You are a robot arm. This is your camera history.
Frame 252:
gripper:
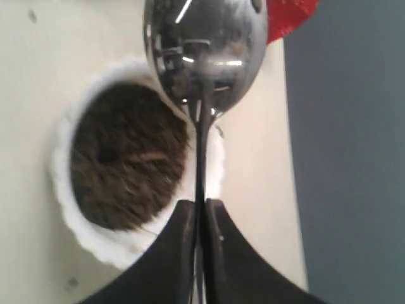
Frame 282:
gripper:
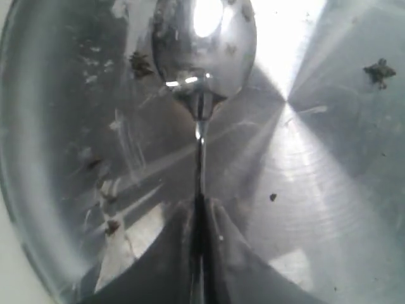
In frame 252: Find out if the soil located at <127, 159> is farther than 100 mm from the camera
Yes
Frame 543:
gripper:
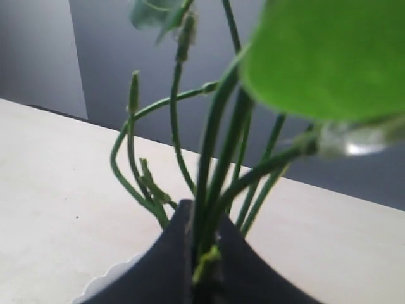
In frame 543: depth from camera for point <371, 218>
337 mm
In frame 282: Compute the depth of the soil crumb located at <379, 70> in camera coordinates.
128 mm
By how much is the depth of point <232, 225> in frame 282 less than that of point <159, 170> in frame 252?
140 mm
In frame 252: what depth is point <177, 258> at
77 mm
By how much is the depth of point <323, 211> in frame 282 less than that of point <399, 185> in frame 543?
535 mm
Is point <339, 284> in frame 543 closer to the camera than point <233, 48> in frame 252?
No
